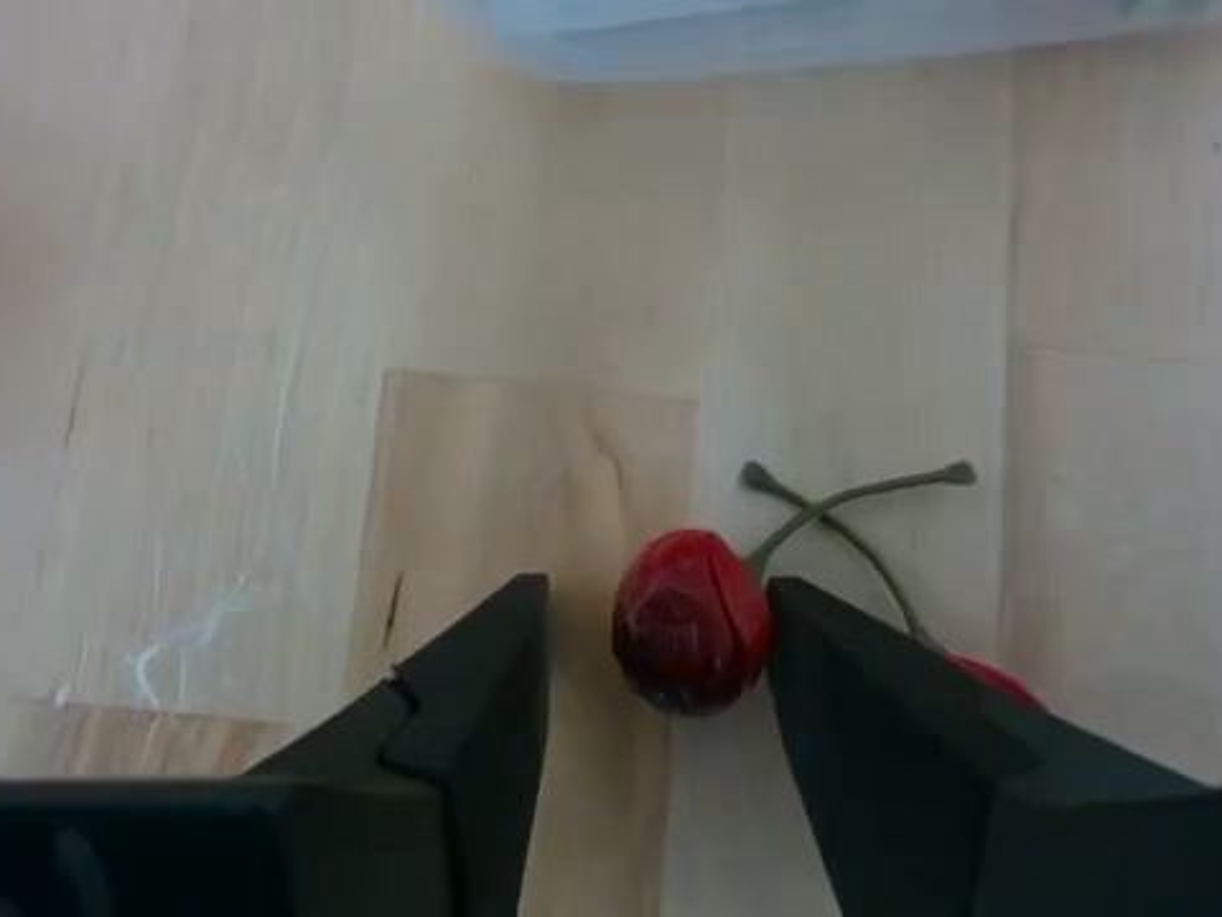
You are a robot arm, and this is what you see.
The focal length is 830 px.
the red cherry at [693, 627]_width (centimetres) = 2
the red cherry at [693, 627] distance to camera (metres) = 0.10
